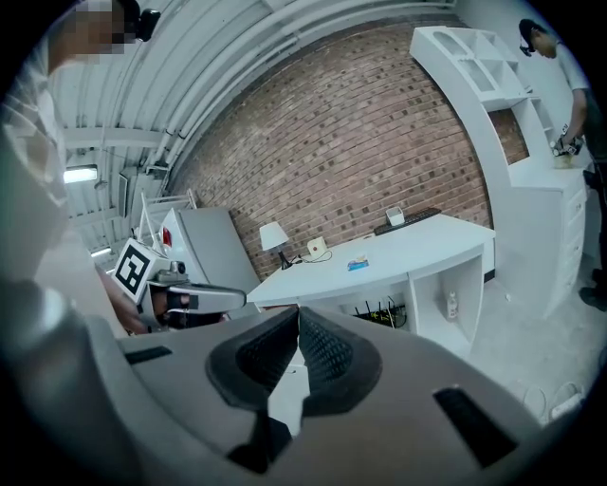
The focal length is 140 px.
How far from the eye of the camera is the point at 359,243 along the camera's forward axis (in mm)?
882

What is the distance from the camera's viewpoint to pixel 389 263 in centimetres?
48.3

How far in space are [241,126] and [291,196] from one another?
90.1cm

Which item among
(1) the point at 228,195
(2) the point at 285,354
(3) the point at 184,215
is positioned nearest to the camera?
(2) the point at 285,354

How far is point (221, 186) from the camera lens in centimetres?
138.8

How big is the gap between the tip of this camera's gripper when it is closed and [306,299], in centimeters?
61.0

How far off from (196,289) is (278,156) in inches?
46.91

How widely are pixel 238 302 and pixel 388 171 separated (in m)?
1.09

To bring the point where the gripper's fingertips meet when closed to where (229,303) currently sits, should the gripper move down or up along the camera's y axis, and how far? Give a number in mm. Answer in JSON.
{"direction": "down", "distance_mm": 36}

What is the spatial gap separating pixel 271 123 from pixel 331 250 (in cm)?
117.0

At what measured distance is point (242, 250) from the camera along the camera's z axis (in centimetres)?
136.2

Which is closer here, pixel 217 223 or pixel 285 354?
pixel 285 354

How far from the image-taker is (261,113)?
1027 mm

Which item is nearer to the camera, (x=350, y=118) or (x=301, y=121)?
(x=350, y=118)

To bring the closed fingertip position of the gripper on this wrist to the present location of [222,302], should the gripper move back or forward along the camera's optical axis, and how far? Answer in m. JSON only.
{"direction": "forward", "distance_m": 0.065}

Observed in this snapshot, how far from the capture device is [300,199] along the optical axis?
1121 millimetres

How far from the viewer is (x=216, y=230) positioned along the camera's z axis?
1.17m

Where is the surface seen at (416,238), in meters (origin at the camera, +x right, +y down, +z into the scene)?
(0.515, -0.001, 0.544)

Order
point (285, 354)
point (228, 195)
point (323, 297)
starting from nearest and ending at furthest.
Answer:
point (285, 354)
point (323, 297)
point (228, 195)

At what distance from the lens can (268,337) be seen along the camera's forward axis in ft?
0.22

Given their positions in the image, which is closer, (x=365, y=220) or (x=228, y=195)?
(x=365, y=220)

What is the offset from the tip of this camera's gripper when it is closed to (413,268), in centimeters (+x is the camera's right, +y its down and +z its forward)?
(36.6, 4.0, 28.2)

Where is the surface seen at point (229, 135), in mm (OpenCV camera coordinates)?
(-740, -1067, 1195)

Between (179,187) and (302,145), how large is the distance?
199.5cm

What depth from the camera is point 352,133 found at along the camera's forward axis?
848mm

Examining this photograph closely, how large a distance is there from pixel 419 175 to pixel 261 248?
1.45 meters

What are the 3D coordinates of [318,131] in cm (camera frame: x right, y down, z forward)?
(12.1, -80.6, 92.6)
